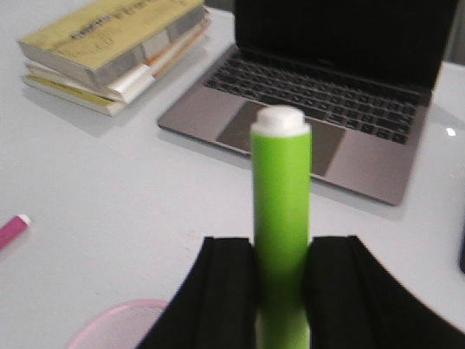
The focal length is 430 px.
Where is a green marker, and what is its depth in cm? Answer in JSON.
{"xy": [280, 134], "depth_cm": 9.4}
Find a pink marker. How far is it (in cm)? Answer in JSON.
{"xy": [16, 225], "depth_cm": 40.9}
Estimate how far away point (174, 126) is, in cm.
52.3
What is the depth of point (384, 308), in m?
0.082
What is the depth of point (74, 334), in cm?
35.0
